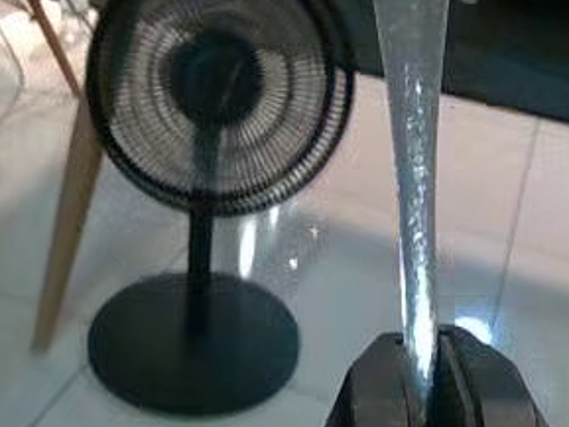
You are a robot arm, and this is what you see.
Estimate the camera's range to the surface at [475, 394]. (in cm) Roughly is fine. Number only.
8
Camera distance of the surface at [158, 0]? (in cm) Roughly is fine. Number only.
92
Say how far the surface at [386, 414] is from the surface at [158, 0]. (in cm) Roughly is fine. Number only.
89
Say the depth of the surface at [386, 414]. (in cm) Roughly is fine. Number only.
8
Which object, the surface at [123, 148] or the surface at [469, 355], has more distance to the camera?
surface at [123, 148]
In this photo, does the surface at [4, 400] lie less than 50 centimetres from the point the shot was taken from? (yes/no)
no
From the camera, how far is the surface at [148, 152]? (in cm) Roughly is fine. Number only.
94
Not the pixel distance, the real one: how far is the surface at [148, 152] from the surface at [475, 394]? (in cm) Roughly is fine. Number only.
88
